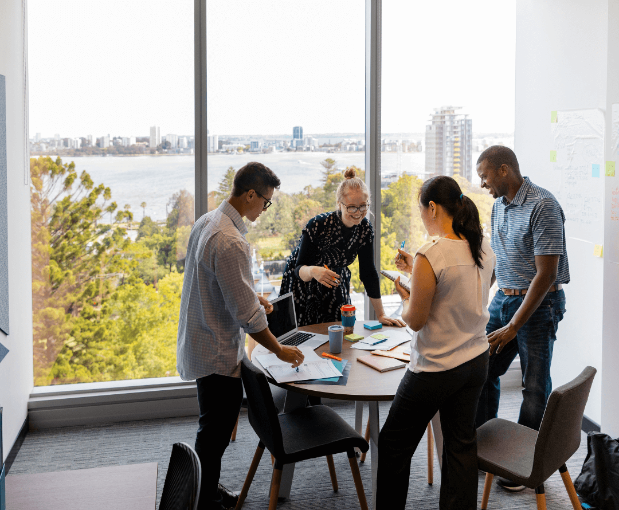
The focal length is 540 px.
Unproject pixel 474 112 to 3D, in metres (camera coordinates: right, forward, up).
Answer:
(1.27, 4.18, 1.10)

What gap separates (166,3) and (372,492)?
129 inches

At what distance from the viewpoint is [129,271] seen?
3.80 m

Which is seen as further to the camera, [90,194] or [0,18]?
[90,194]

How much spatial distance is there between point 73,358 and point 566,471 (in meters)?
3.11

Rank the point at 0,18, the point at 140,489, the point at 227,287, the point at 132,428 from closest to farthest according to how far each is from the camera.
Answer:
the point at 140,489 < the point at 227,287 < the point at 0,18 < the point at 132,428

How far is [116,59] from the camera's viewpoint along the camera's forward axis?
364 centimetres

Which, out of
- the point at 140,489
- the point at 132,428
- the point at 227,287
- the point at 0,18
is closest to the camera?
the point at 140,489

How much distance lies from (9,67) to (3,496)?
8.92 ft

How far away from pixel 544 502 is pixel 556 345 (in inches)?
77.3

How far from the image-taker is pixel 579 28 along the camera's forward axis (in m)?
3.56

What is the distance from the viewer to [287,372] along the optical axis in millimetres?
2406

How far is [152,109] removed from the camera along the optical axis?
3.73 meters

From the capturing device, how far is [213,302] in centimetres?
224

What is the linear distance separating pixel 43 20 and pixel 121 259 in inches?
64.2

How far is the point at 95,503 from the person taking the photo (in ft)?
4.78

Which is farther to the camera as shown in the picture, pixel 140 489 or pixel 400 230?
pixel 400 230

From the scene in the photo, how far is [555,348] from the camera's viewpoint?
3.96 metres

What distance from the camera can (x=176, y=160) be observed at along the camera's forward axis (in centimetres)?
381

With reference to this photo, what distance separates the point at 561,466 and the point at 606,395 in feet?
3.84

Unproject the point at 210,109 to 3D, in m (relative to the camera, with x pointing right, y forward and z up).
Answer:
(-0.70, 3.80, 1.02)

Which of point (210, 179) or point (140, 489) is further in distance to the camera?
point (210, 179)

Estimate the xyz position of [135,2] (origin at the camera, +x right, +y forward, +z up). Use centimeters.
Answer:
(-116, 362, 168)
